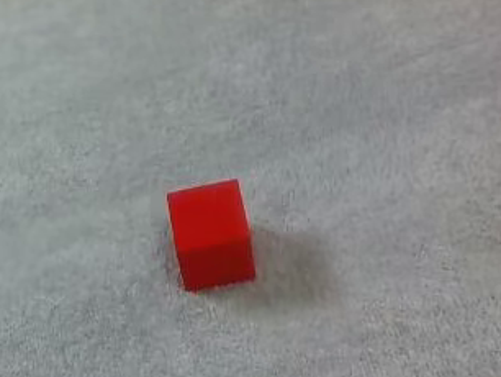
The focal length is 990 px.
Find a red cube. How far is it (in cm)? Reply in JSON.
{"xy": [207, 213], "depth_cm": 51.4}
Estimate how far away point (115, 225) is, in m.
0.572
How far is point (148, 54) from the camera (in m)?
0.648
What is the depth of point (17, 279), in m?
0.565
